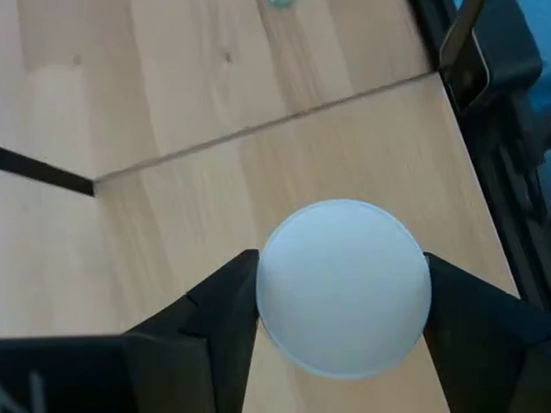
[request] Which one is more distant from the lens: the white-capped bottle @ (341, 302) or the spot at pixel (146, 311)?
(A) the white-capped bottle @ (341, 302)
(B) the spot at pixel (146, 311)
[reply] B
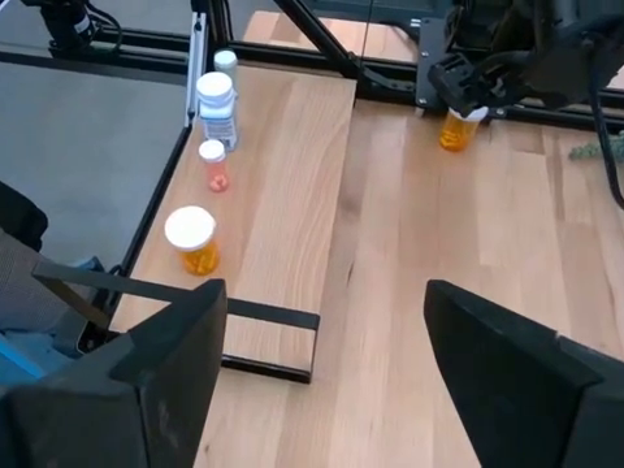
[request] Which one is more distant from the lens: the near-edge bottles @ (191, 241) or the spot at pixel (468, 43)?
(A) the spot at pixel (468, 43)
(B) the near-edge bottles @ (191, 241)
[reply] A
